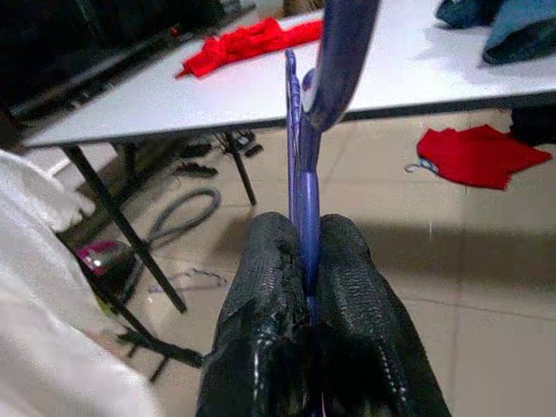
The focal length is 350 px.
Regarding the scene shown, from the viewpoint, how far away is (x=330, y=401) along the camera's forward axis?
2.32 inches

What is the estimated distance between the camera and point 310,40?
750 mm

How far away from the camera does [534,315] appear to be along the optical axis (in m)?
0.841

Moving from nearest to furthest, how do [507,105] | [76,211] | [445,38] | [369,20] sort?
[369,20] < [507,105] < [445,38] < [76,211]

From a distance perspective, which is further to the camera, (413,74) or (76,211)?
(76,211)

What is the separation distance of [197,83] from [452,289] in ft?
2.741

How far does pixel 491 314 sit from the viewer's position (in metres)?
0.872

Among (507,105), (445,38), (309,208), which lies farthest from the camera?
(445,38)

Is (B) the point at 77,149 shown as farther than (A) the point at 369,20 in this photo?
Yes

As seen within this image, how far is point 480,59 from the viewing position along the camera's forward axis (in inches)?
17.00

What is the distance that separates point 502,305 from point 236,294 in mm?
1026

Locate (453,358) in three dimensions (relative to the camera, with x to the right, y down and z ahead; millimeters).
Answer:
(415, 358, 822)

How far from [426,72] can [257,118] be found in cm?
22.9

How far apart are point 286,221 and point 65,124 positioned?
0.932 metres

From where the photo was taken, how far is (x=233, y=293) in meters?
0.067

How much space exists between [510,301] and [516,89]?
723mm

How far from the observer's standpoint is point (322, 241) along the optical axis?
8.1cm

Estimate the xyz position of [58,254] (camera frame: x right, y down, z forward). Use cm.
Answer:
(-48.4, 11.0, 78.3)

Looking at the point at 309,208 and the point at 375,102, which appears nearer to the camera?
the point at 309,208

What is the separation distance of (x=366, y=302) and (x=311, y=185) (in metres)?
0.032

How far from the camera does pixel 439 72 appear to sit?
440 millimetres

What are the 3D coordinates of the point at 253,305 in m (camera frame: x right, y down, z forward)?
(-0.004, 0.017, 0.061)

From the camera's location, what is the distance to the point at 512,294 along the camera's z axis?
89.1 centimetres
